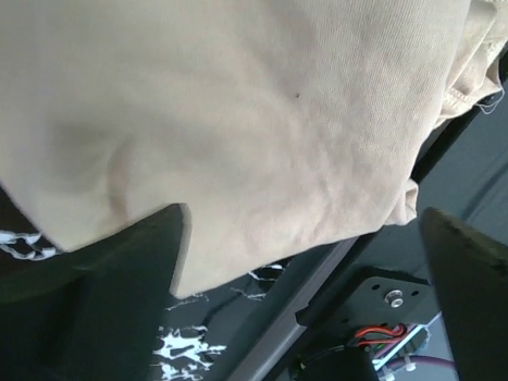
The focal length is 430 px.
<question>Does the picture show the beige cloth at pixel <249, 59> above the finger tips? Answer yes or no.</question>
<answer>Yes</answer>
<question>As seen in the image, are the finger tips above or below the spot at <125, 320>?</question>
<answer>Above</answer>
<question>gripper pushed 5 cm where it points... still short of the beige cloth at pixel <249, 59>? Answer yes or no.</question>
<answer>No</answer>
